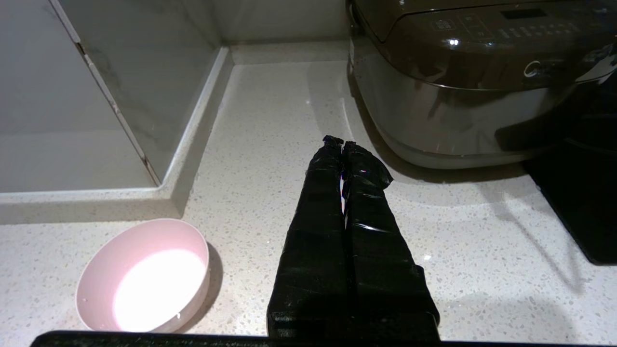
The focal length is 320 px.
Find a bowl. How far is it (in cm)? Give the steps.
Location: (144, 276)
Opposite edges: (82, 273), (209, 276)
Apparent size = √((209 − 82)² + (276 − 273)²) = 127 px
True size ≈ 11.8 cm
Distance = focal length × true size / apparent size = 320 × 11.8 / 127 = 29.7 cm
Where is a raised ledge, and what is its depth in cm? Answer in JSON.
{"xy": [193, 144], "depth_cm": 42.1}
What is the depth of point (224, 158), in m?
0.449
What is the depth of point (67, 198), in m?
0.341
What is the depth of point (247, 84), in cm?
57.8
